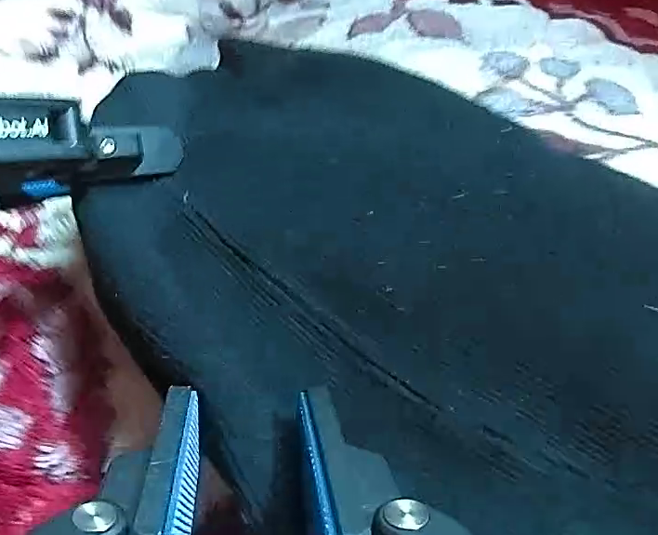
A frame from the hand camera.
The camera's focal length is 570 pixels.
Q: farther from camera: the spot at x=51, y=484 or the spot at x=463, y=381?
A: Of the spot at x=51, y=484 and the spot at x=463, y=381, the one with the larger depth is the spot at x=51, y=484.
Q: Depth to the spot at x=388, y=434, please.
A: From the viewpoint of this photo, the spot at x=388, y=434 is 11.8 centimetres away.
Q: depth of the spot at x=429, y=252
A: The z-distance from the camera to the spot at x=429, y=252 is 14.0 centimetres.
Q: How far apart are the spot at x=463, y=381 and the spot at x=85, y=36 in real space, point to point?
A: The spot at x=463, y=381 and the spot at x=85, y=36 are 37.7 centimetres apart.
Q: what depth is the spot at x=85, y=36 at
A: Looking through the camera, the spot at x=85, y=36 is about 37.0 centimetres away.
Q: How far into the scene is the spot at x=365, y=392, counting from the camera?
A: From where the picture was taken, the spot at x=365, y=392 is about 12.4 centimetres away.
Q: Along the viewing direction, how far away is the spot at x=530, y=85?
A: Judging by eye, the spot at x=530, y=85 is 23.3 centimetres from the camera.
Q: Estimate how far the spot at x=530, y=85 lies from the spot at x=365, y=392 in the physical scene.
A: The real-world distance between the spot at x=365, y=392 and the spot at x=530, y=85 is approximately 17.3 centimetres.
